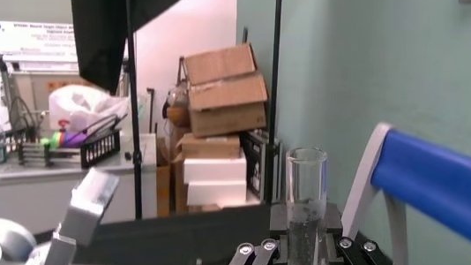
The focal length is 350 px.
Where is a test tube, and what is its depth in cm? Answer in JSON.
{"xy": [309, 215], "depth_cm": 15.0}
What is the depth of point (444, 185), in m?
0.337
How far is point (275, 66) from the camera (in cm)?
116.8
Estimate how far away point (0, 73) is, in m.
1.522
